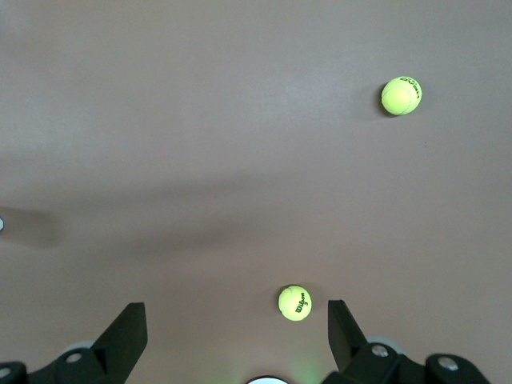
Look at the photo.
estimated width of the tennis ball seen at 294,304 = 6.8 cm.
the tennis ball seen at 294,304 camera range = 61.9 cm.
